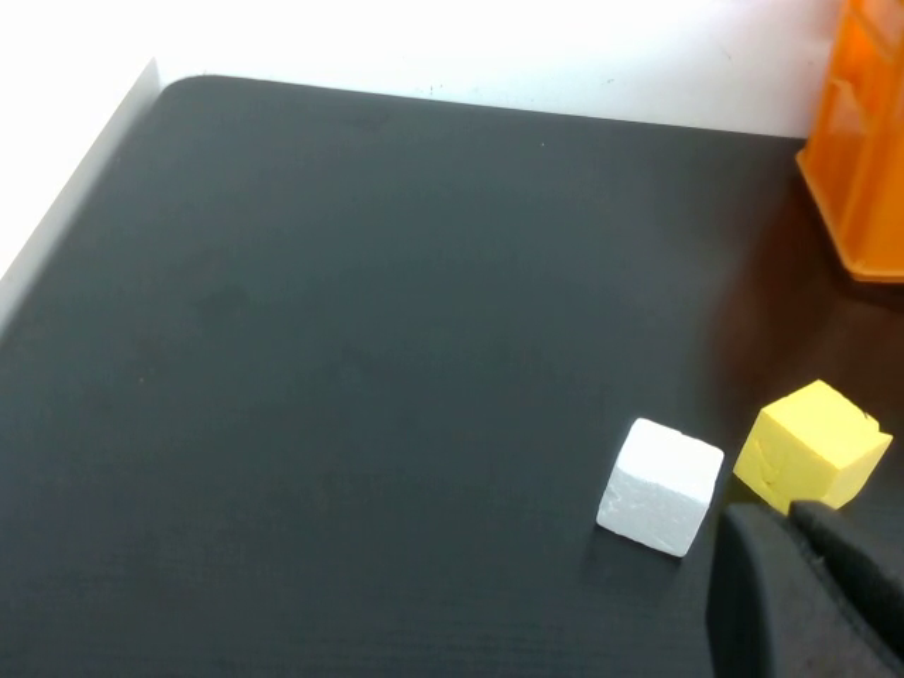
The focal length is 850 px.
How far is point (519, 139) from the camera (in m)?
0.595
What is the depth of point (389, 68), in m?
0.615
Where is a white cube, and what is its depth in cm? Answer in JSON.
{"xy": [660, 485], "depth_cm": 31.9}
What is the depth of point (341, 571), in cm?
32.0
